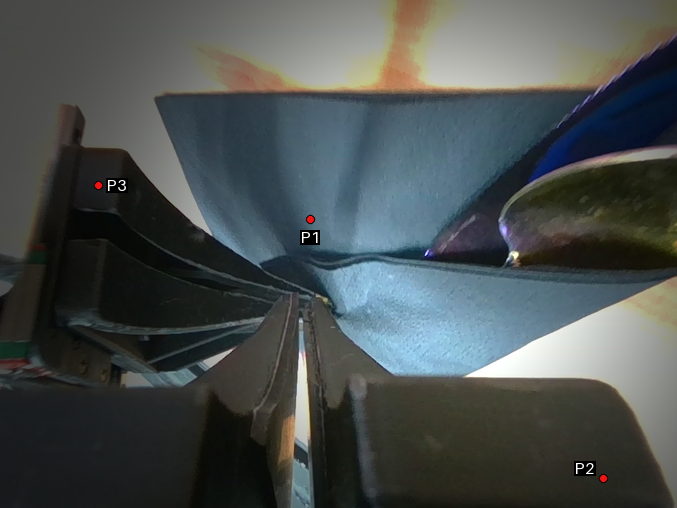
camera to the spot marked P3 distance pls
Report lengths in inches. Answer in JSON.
{"value_in": 4.6}

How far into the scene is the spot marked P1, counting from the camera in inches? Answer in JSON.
{"value_in": 7.3}

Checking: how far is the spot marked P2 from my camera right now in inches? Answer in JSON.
{"value_in": 1.2}

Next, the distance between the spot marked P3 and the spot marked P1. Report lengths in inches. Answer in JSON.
{"value_in": 3.4}

